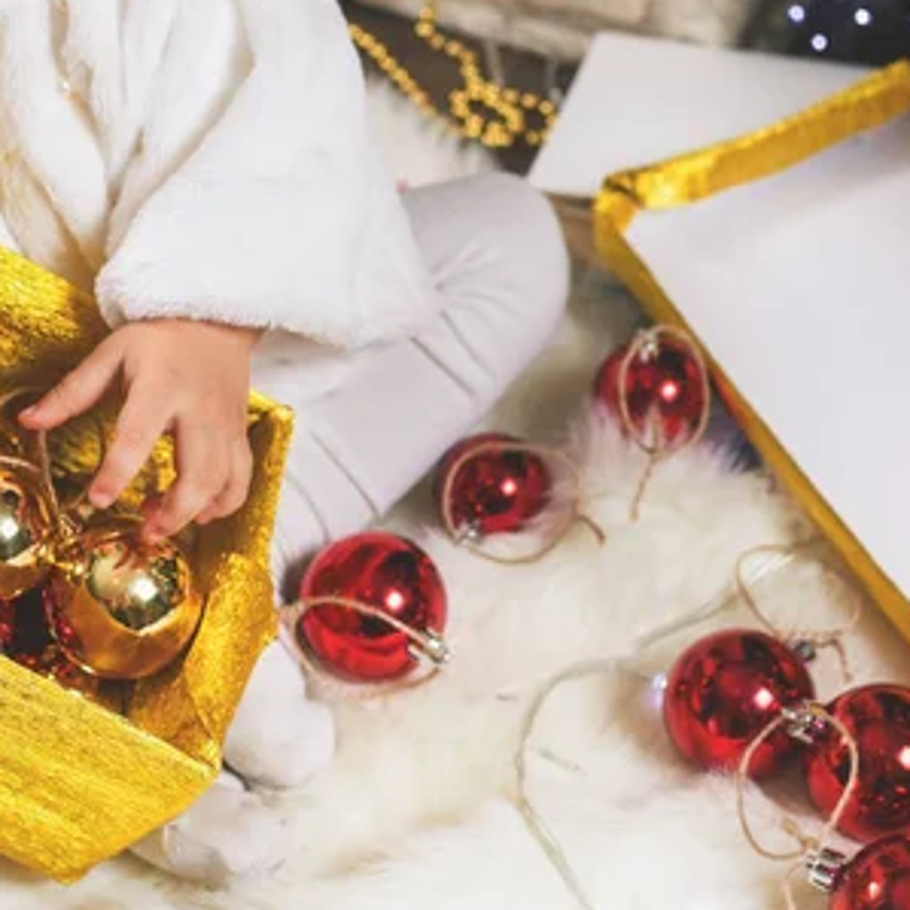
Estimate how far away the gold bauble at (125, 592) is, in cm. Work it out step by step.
Opposite edges: (125, 521), (125, 682)
Real span ≈ 7.3 cm
Apparent span = 682 − 521 = 161 px
Focal length ≈ 1860 px
Distance = focal length × real span ÷ apparent span = 1860 × 7.3 ÷ 161 = 84.3 cm
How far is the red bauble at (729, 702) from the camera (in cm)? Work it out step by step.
Opposite edges: (662, 698), (813, 698)
Real span ≈ 8.0 cm
Apparent span = 813 − 662 = 151 px
Distance = focal length × real span ÷ apparent span = 1860 × 8.0 ÷ 151 = 98.5 cm
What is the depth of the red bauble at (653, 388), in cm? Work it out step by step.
Opposite edges: (620, 345), (697, 437)
Real span ≈ 7.2 cm
Apparent span = √((697 − 620)² + (437 − 345)²) = 120 px
Distance = focal length × real span ÷ apparent span = 1860 × 7.2 ÷ 120 = 111.6 cm
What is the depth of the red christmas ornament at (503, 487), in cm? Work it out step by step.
Opposite edges: (437, 487), (552, 487)
Real span ≈ 6.8 cm
Apparent span = 552 − 437 = 115 px
Distance = focal length × real span ÷ apparent span = 1860 × 6.8 ÷ 115 = 110.0 cm
